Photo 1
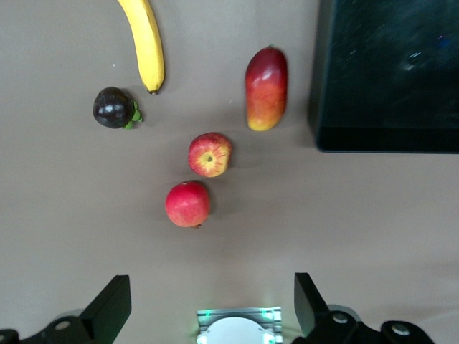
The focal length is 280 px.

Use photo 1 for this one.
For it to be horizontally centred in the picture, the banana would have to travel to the right.
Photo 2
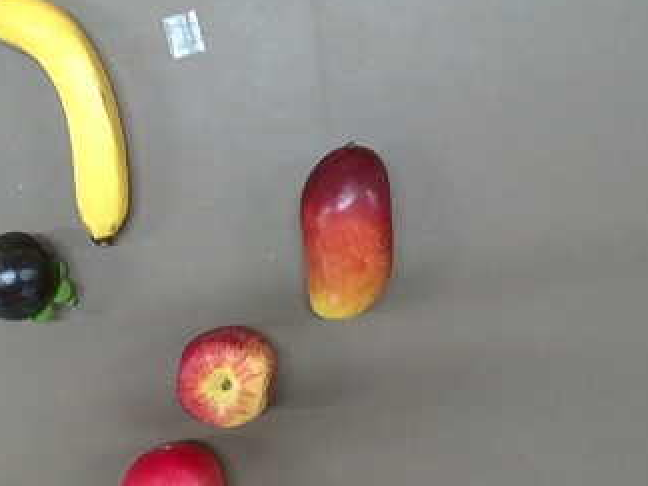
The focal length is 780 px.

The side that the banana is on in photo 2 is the left.
